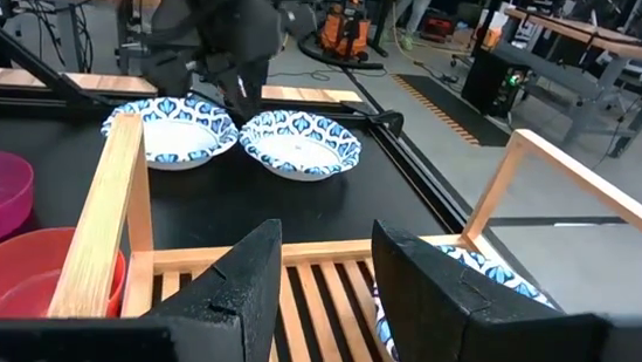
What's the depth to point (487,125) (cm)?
About 345.1 cm.

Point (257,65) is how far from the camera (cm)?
It's 38.1 cm away.

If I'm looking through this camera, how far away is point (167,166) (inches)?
Roughly 19.3 in from the viewpoint.

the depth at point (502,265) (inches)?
The depth is 16.0 in.

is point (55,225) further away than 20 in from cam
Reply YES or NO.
NO

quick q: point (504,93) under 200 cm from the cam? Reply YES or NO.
NO

